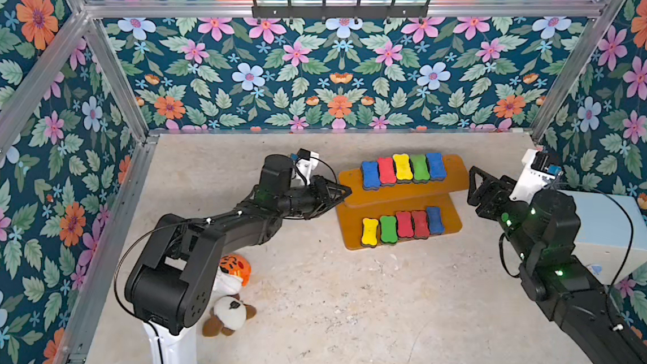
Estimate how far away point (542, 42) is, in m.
1.044
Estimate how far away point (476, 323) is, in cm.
87.8
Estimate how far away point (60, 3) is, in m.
0.901
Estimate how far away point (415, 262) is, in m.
0.972
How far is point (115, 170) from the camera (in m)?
1.144
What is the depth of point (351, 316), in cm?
88.7
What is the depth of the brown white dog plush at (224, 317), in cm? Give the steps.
Actual span ≈ 9.9 cm
Opposite edges: (207, 335), (242, 299)
Span in pixels = sqrt((242 - 207)^2 + (335 - 299)^2) = 50 px
Focal length ≈ 410 px
Depth = focal length * actual span / span in pixels = 410 * 9.9 / 50 = 81.2 cm
